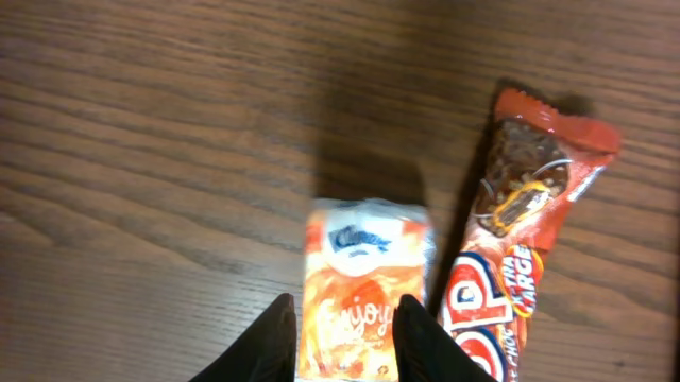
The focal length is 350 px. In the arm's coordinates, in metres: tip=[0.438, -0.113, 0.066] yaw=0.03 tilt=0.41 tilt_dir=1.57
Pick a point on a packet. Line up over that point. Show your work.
Packet: at (369, 249)
Where the gripper would land: (338, 274)
Offset right in the picture ≈ 0.012 m
Offset up in the picture ≈ 0.009 m
Picture right, in the arm's axes = (cos(yaw), sin(yaw)) = (cos(0.03), sin(0.03)) = (1.000, 0.030)
Picture up, in the arm's axes = (-sin(yaw), cos(yaw)) = (-0.030, 1.000)
Move = offset right × picture right + offset up × picture up = 0.012 × (1.000, 0.030) + 0.009 × (-0.030, 1.000) = (0.012, 0.009) m
New position = tip + move = (0.438, -0.113) + (0.012, 0.009) = (0.450, -0.104) m
Distance to move = √(0.012² + 0.009²) = 0.015 m
Lined up before the move (within 0.02 m)? 0.015 < 0.02, so yes
